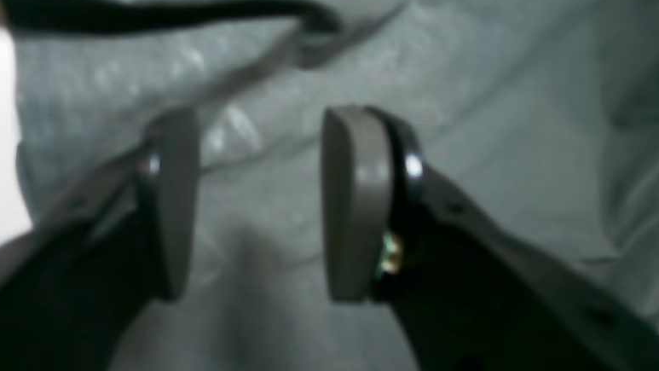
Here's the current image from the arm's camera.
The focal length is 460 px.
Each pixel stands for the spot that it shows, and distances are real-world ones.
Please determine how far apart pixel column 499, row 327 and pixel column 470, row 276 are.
0.9 centimetres.
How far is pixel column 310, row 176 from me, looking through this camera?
19.3 centimetres.
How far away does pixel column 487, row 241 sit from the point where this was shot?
7.5 centimetres.
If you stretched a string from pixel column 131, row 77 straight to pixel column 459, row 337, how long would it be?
13.7 centimetres.
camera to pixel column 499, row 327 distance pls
7.2 centimetres.
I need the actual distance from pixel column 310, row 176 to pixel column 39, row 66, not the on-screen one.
10.8 centimetres.
